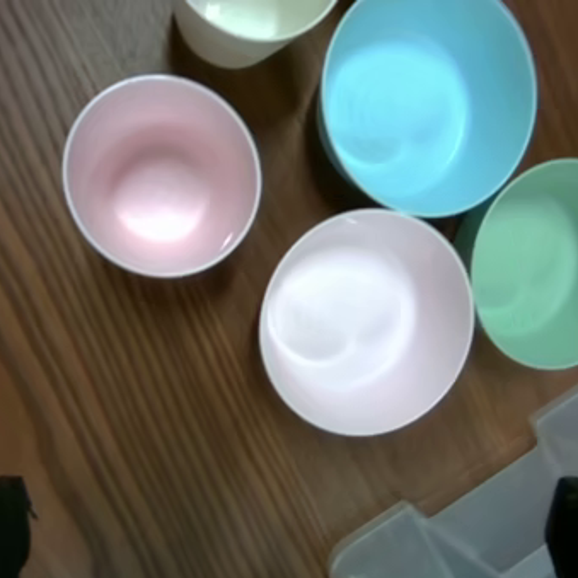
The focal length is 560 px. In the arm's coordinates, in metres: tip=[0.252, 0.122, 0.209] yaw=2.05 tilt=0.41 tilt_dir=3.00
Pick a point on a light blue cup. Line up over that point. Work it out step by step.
Light blue cup: at (430, 82)
Where the gripper would land: (193, 317)
Gap right in the picture ≈ 0.137 m
Gap up in the picture ≈ 0.135 m
Picture right, in the arm's axes = (cos(yaw), sin(yaw)) = (cos(2.05), sin(2.05)) = (-0.461, 0.887)
Picture up, in the arm's axes = (-sin(yaw), cos(yaw)) = (-0.887, -0.461)
Move = gap right · picture right + gap up · picture up = 0.137 · (-0.461, 0.887) + 0.135 · (-0.887, -0.461) = (-0.183, 0.059) m
Goal = tip + move = (0.252, 0.122) + (-0.183, 0.059) = (0.069, 0.181) m
Distance to move = √((-0.183)² + 0.059²) = 0.192 m
Lined up before moving (within 0.02 m)? 0.192 ≥ 0.02, so no
